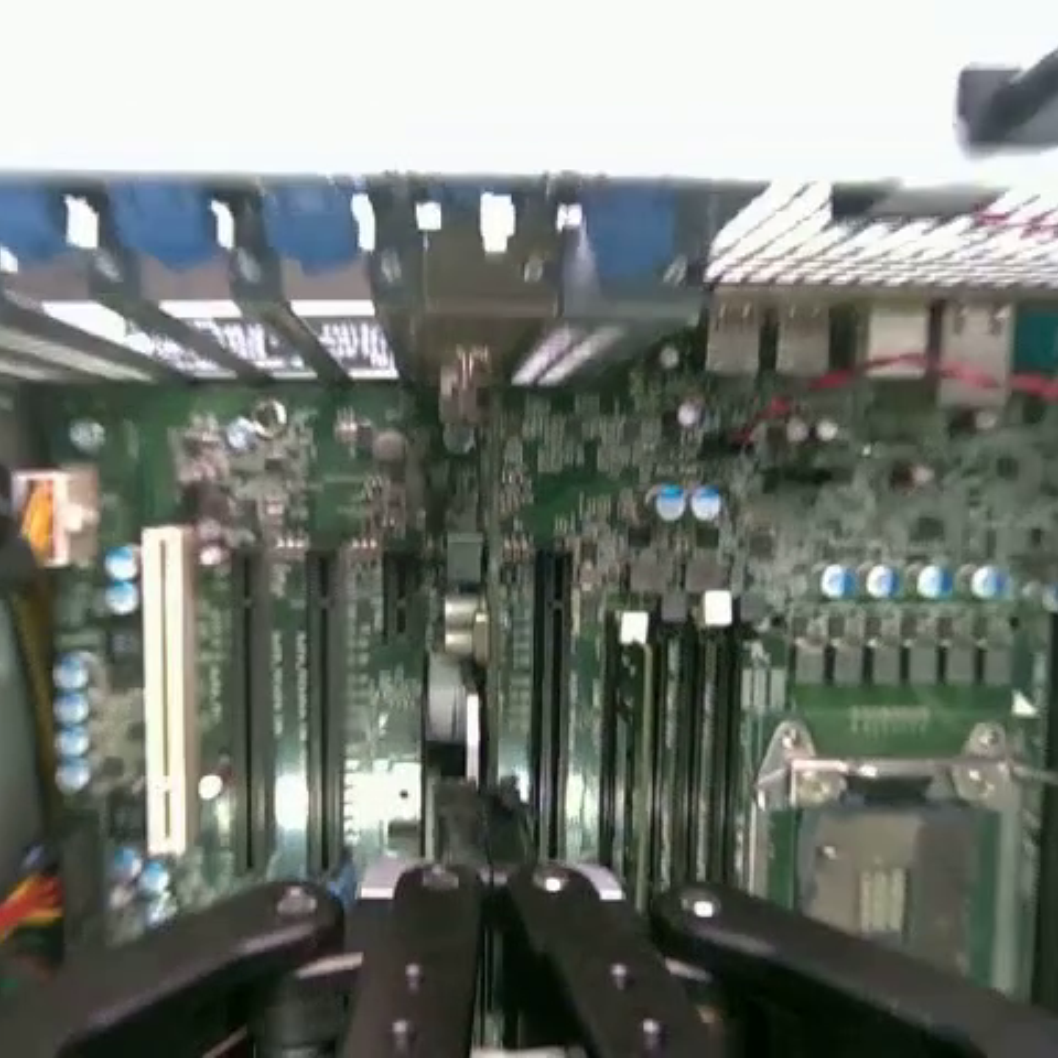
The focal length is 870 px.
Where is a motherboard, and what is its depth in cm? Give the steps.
Position in the image: (721, 596)
Opposite edges: (59, 619), (1048, 648)
Apparent size = √((1048 − 59)² + (648 − 619)²) = 989 px
Physical size ≈ 27.4 cm
Depth = focal length × physical size ÷ apparent size = 870 × 27.4 ÷ 989 = 24.1 cm
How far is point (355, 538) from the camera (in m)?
0.237
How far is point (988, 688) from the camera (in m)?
0.240
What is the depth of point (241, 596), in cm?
23.4
